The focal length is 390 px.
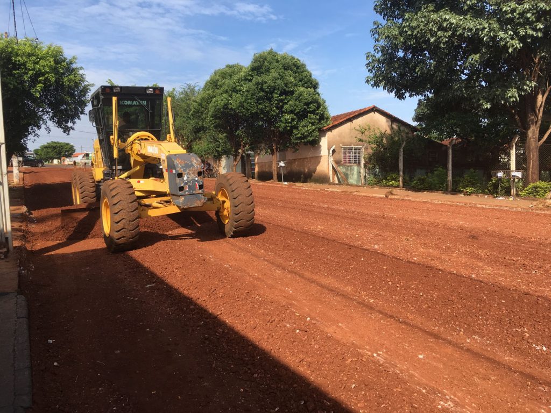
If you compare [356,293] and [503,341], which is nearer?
[503,341]

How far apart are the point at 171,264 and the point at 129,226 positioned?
3.90 ft

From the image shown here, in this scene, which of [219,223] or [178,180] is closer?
[178,180]

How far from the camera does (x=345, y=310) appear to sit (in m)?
4.36

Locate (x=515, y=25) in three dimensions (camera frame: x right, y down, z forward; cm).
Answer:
(701, -531, 1151)

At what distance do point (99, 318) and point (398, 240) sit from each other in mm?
5238

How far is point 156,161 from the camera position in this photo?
8258 mm

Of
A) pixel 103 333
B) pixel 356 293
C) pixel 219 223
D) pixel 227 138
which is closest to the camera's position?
pixel 103 333

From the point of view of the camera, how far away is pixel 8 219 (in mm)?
6793

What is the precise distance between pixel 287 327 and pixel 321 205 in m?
8.53

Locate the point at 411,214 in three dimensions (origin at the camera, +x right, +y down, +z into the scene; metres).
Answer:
(3.56, 0.22, 10.27)

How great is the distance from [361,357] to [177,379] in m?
1.54

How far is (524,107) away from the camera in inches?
564

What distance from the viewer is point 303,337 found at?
3725mm

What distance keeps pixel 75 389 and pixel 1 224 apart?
5.54m

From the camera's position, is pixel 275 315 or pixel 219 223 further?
pixel 219 223

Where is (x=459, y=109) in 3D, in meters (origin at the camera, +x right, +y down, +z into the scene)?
(7.50, -3.93, 16.02)

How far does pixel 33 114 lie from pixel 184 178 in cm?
1123

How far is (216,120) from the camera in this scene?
2561cm

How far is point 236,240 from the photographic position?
307 inches

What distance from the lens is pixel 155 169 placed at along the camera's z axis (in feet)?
30.8

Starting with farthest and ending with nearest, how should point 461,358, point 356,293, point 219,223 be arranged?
point 219,223 → point 356,293 → point 461,358

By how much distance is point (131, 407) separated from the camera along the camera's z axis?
282 cm
